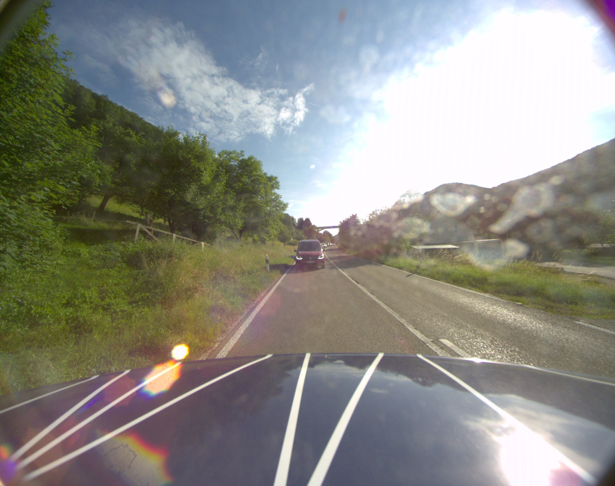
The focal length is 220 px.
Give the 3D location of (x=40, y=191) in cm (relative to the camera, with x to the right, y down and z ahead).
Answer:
(-485, -97, 390)

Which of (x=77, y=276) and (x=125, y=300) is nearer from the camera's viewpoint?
(x=125, y=300)

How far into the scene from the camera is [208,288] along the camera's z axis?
273 inches

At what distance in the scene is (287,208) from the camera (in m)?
28.5

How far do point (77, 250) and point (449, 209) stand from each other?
42777 mm

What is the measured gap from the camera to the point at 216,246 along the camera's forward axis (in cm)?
1474

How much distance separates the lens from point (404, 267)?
1144 cm

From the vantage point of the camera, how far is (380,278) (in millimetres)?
9240

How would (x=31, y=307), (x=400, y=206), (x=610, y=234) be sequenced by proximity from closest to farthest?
(x=31, y=307) → (x=400, y=206) → (x=610, y=234)

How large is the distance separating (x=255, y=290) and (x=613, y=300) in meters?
9.33

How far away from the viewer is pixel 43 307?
4416 mm

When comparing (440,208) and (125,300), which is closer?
(125,300)

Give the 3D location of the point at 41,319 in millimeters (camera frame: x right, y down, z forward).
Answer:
(-5001, 1379, 4040)

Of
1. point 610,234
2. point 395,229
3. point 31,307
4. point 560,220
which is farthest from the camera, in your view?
point 610,234

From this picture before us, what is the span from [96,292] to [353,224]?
52426 mm

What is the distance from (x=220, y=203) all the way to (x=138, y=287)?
9.44m

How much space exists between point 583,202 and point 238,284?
8436cm

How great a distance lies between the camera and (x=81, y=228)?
43.8ft

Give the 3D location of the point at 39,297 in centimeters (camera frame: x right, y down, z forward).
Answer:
(-601, 116, 482)

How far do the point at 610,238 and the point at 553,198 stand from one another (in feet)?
54.1

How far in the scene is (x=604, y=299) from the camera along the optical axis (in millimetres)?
5441

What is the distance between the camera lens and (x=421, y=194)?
2570 centimetres
